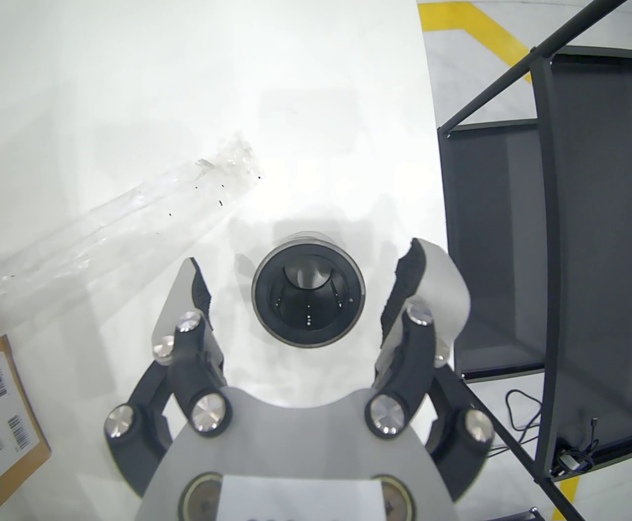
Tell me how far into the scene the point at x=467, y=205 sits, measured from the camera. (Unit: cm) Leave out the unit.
76.0
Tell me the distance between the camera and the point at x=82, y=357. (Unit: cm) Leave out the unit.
19.2
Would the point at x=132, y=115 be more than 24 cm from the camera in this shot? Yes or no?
no
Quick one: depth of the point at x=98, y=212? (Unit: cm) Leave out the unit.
17.4
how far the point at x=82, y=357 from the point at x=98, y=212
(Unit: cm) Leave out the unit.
12.8
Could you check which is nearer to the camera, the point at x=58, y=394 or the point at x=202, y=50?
point at x=202, y=50
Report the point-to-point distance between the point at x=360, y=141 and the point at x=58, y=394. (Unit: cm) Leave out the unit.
34.3
